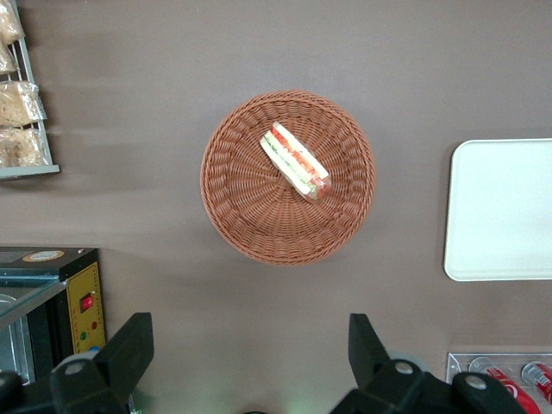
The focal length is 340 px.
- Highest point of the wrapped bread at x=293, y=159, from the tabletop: 13.4 centimetres
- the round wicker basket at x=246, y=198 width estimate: 28.8 centimetres
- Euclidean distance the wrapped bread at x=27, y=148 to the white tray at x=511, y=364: 100.1 centimetres
